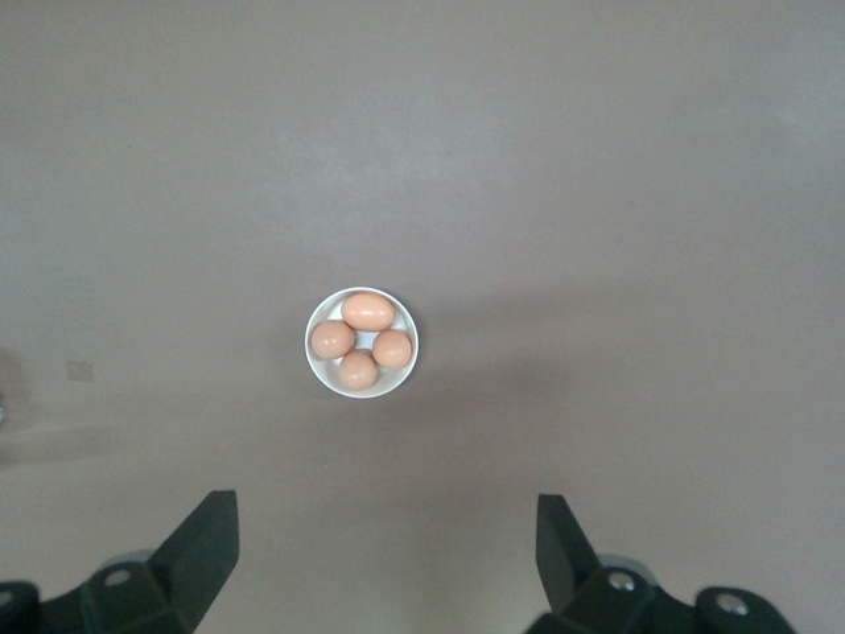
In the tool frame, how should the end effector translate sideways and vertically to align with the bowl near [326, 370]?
9.2 centimetres to the left, 4.1 centimetres down

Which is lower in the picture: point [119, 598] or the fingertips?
point [119, 598]

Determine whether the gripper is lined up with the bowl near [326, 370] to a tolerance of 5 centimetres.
no

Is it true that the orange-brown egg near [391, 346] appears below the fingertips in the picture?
no

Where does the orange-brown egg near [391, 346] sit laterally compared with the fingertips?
2.2 centimetres to the left

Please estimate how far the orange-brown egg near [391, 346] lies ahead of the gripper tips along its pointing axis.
37.8 centimetres

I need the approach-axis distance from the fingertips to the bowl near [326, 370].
38.8 centimetres

